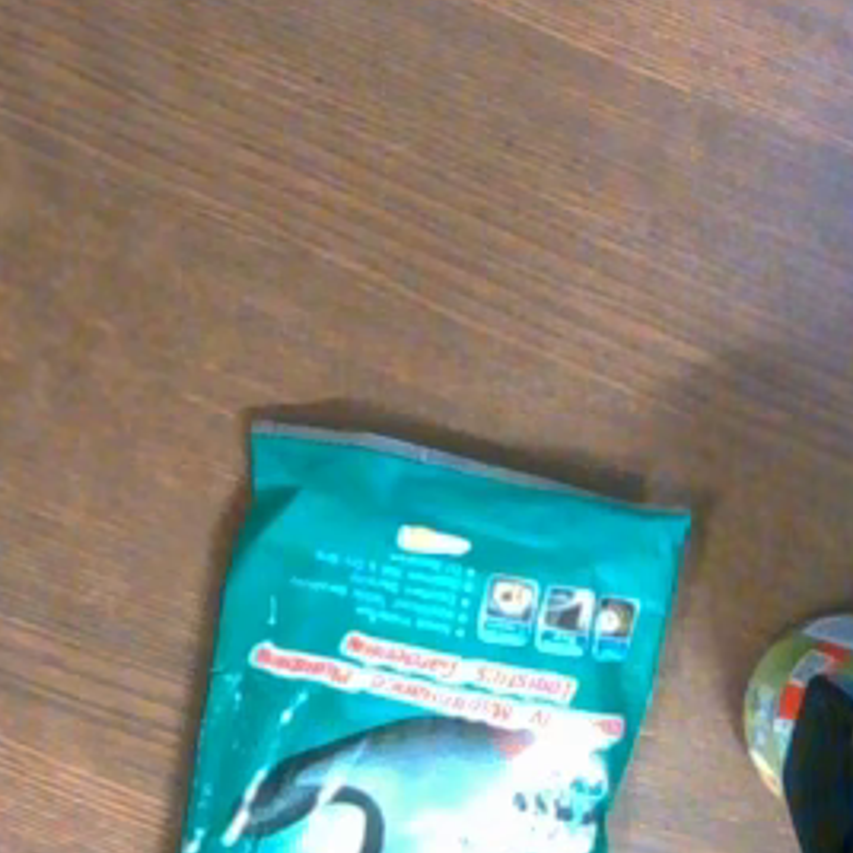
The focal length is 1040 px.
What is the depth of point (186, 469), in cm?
33.5
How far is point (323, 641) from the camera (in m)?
0.315
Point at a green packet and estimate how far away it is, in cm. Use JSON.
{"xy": [450, 587], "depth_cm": 31.1}
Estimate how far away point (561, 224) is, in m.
0.349
